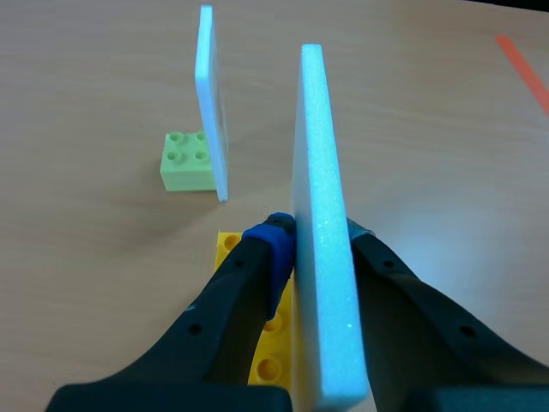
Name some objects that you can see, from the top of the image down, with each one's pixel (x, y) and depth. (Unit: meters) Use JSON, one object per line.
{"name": "green toy brick", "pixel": [186, 165], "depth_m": 0.195}
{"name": "yellow toy brick", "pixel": [271, 365], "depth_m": 0.121}

